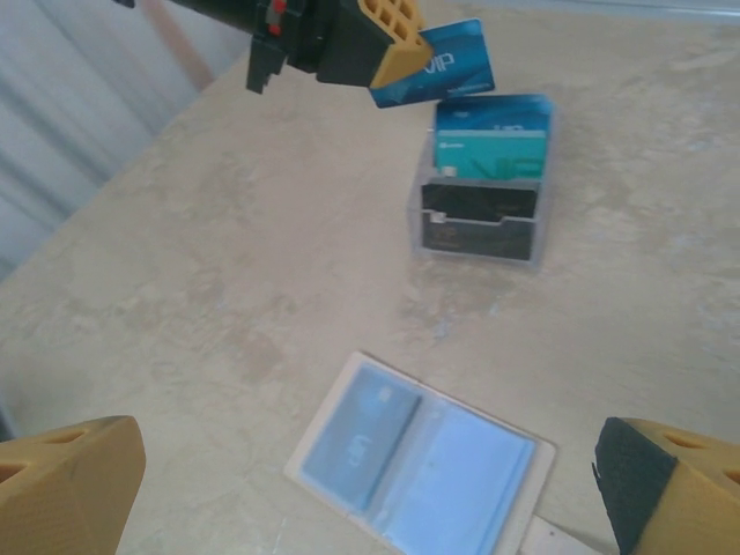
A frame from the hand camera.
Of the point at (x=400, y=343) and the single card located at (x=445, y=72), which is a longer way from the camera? The point at (x=400, y=343).
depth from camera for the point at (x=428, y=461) 304 millimetres.
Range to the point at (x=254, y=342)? 408 millimetres.
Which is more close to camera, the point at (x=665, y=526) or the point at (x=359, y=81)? The point at (x=665, y=526).
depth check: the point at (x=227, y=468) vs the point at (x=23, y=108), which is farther The point at (x=23, y=108).
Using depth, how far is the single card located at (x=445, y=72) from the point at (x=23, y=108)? 591 millimetres.
